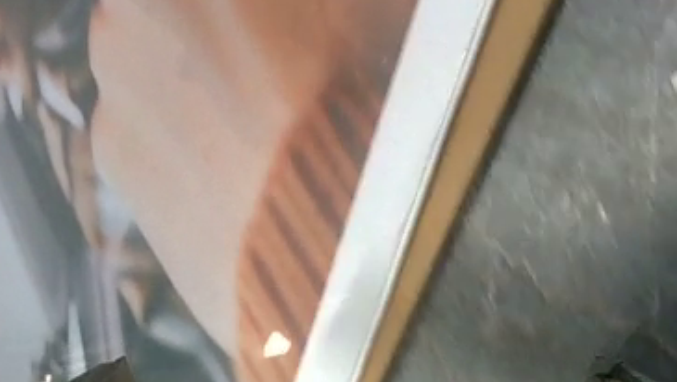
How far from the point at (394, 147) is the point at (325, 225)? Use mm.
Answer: My estimate is 26 millimeters.
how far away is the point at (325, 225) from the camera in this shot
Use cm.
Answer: 18.4 centimeters from the camera.
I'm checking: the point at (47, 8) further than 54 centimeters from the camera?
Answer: No.
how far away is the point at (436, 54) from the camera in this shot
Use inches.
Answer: 6.4 inches.
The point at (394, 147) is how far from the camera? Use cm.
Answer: It's 17.0 centimeters away.
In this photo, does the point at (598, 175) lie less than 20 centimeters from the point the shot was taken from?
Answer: Yes.
